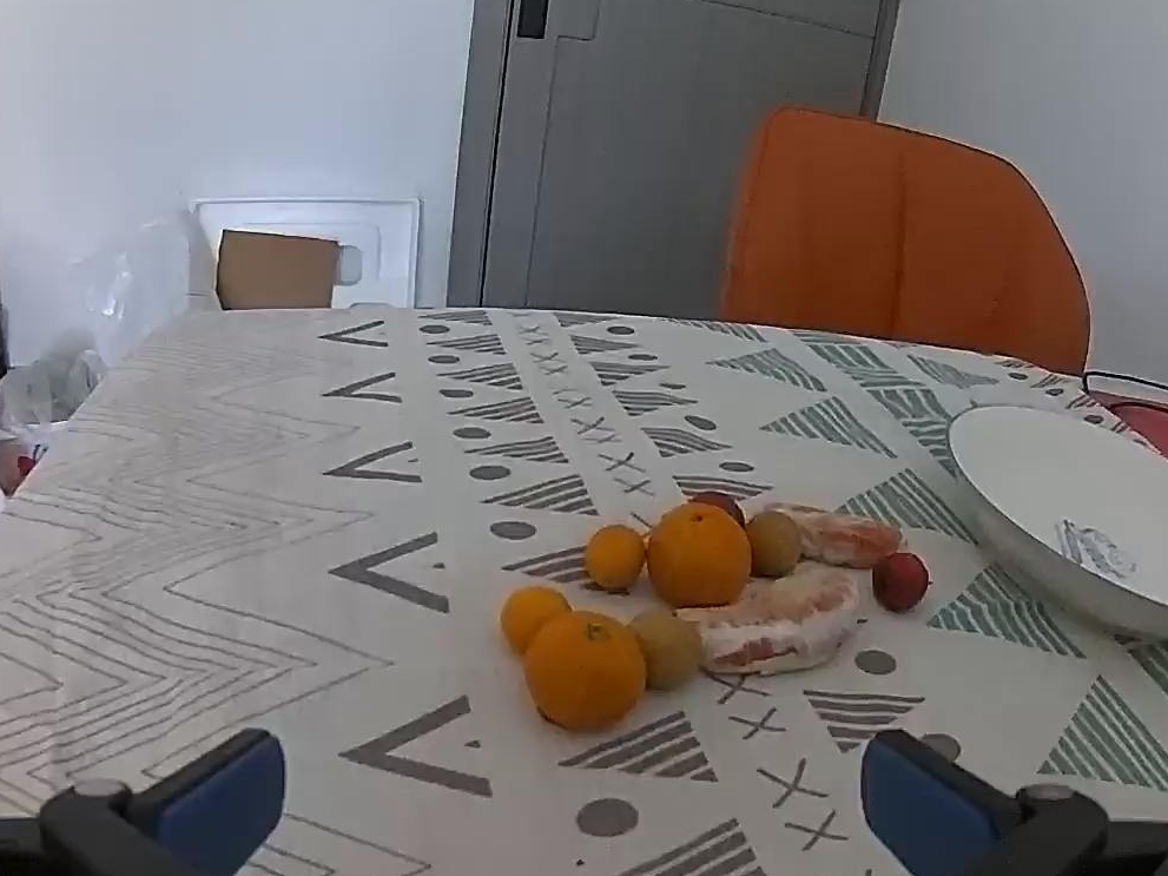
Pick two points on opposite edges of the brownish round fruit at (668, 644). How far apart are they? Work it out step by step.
Actual span ≈ 2.6 cm
Edges: (657, 609), (681, 683)
Apparent span = sqrt((681 - 657)^2 + (683 - 609)^2) = 78 px
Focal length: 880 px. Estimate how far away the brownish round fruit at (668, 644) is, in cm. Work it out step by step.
Depth = focal length * actual span / apparent span = 880 * 2.6 / 78 = 29.3 cm
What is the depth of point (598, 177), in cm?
166.9
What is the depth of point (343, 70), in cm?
145.5
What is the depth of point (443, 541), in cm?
33.9
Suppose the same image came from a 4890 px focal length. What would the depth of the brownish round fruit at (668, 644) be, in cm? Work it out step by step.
Depth = focal length * actual span / apparent span = 4890 * 2.6 / 78 = 163.0 cm
